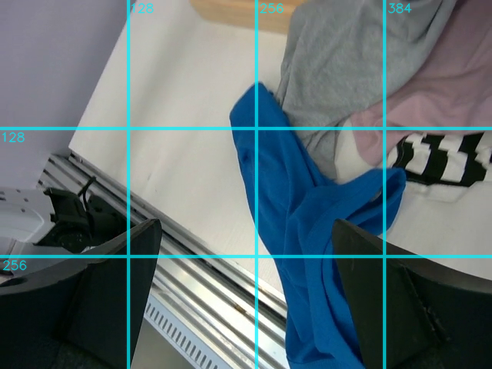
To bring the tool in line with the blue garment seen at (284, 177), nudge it right.
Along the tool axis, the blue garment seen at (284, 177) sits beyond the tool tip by 17.2 cm.
